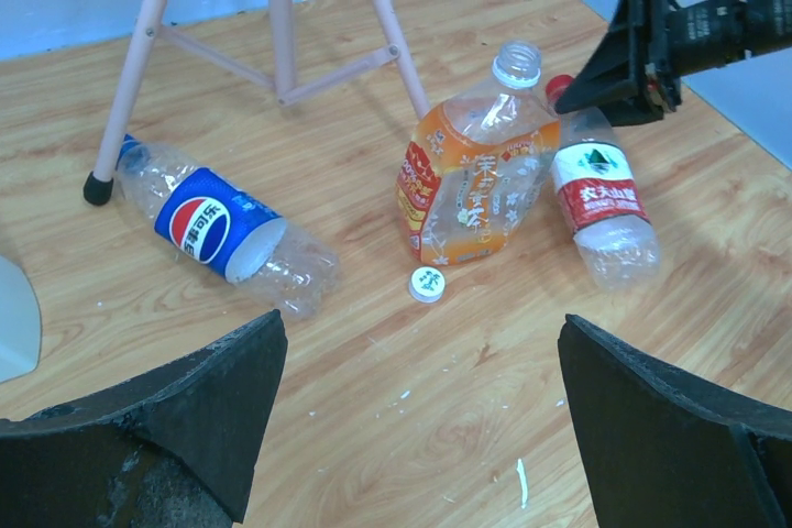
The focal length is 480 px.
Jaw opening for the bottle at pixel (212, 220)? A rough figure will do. 63 millimetres.
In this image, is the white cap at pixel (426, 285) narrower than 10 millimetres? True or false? False.
